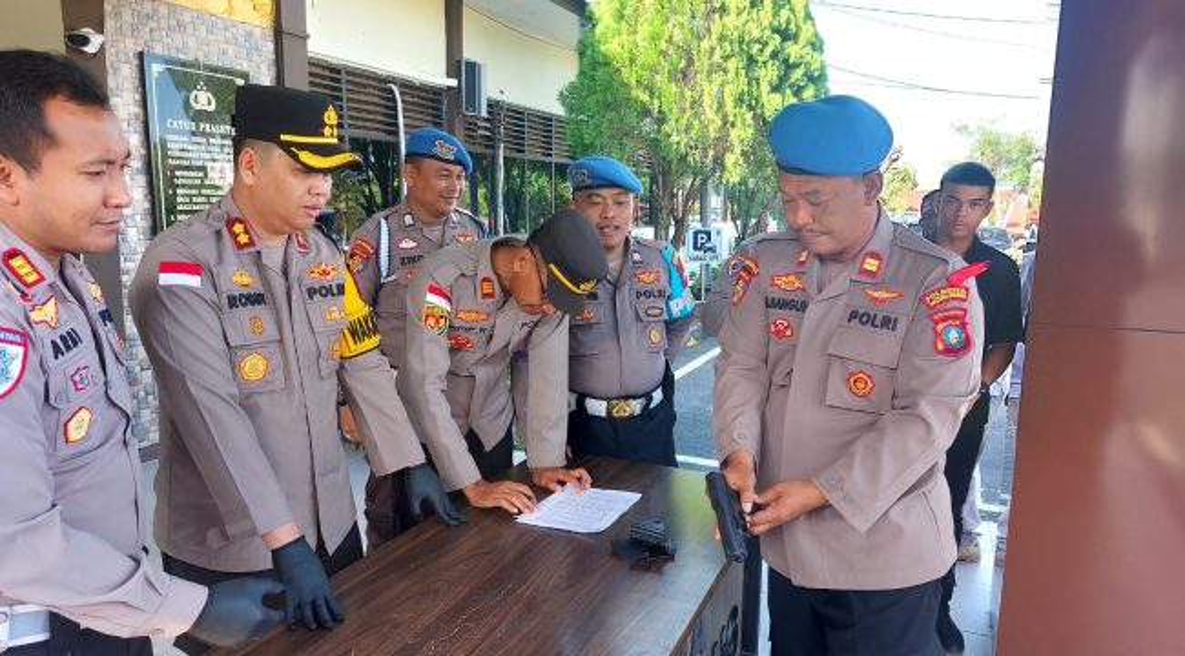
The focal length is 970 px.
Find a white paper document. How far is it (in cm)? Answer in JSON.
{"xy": [580, 509], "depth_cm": 200.4}
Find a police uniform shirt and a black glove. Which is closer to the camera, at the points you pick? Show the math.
Police uniform shirt: at (257, 389), depth ≈ 174.3 cm
Black glove: at (236, 611), depth ≈ 142.8 cm
Depths: 142.8 < 174.3
Answer: black glove
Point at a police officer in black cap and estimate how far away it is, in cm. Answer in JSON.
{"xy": [482, 348], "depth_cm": 223.0}
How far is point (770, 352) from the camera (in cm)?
182.5
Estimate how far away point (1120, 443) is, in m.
1.836
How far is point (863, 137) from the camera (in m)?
1.627
